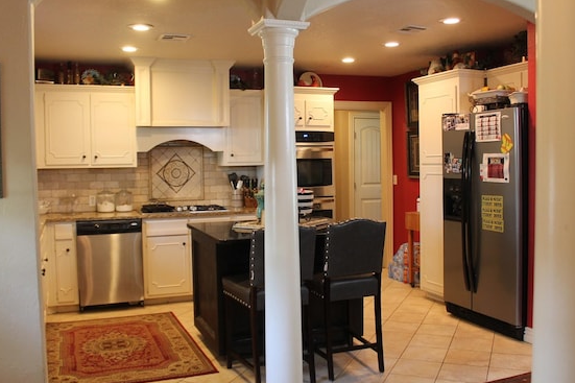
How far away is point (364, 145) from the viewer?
7656mm

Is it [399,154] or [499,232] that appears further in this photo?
[399,154]

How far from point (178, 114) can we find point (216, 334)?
2590 mm

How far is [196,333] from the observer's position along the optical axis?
4612 mm

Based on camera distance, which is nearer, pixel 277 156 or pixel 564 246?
pixel 564 246

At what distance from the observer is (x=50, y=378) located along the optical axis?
146 inches

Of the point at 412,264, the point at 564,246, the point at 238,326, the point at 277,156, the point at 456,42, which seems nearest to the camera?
the point at 564,246

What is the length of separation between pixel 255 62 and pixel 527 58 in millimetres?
2703

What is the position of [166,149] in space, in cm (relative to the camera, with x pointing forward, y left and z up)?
(620, 134, 46)

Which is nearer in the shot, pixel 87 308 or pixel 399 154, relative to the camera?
pixel 87 308

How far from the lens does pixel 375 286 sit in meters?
3.65

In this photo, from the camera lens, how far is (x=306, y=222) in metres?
4.11

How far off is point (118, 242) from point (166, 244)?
466 mm

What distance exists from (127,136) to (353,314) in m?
3.02

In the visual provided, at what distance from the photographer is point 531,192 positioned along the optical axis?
4.25 meters

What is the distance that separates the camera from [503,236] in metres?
4.33

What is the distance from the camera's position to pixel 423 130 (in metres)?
5.58

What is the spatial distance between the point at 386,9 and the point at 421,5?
0.24m

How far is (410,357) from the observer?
4018 millimetres

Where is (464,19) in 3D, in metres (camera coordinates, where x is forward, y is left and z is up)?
(4.37, -1.37, 1.33)

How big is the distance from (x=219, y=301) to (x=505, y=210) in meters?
2.24

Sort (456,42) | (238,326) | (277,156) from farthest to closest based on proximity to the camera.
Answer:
(456,42), (238,326), (277,156)

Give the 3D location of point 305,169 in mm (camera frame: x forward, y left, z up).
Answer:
(6210, -195, 241)
